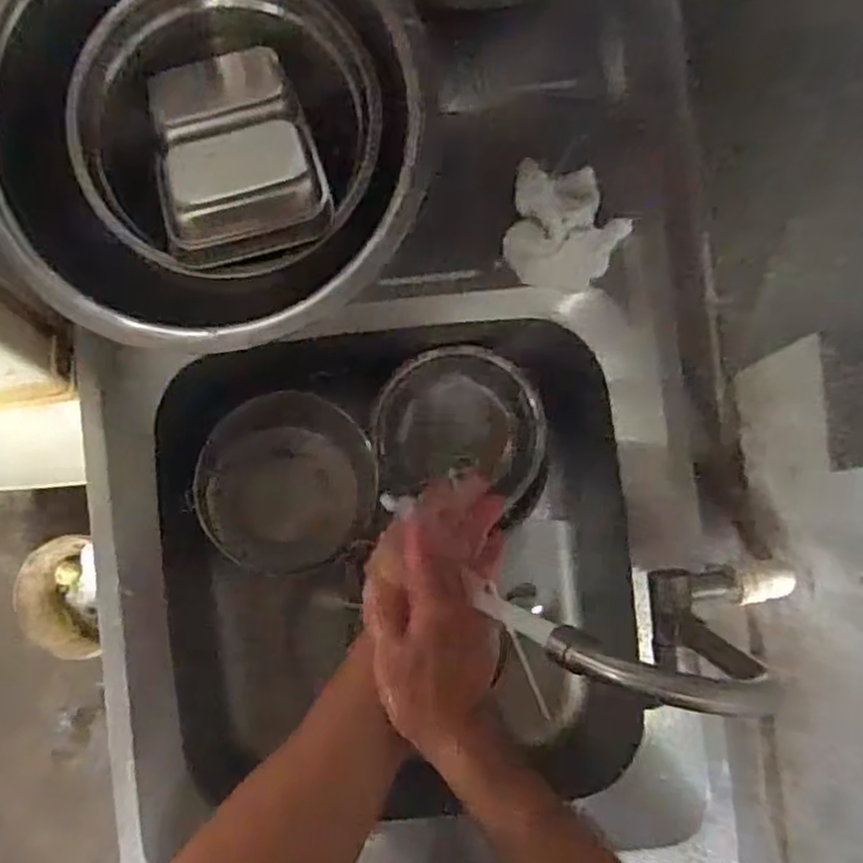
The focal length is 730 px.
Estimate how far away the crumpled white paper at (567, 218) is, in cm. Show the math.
Endpoints: (568, 172), (567, 293)
Physical size ≈ 9.6 cm
Apparent size = √((568 − 567)² + (293 − 172)²) = 121 px
Distance = focal length × physical size ÷ apparent size = 730 × 9.6 ÷ 121 = 57.9 cm
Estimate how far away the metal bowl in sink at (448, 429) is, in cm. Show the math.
Endpoints: (370, 429), (547, 429)
Physical size ≈ 17.2 cm
Apparent size = 547 − 370 = 177 px
Distance = focal length × physical size ÷ apparent size = 730 × 17.2 ÷ 177 = 70.9 cm
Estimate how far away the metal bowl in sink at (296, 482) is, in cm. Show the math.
Endpoints: (192, 484), (377, 484)
Physical size ≈ 19.0 cm
Apparent size = 377 − 192 = 185 px
Distance = focal length × physical size ÷ apparent size = 730 × 19.0 ÷ 185 = 75.0 cm
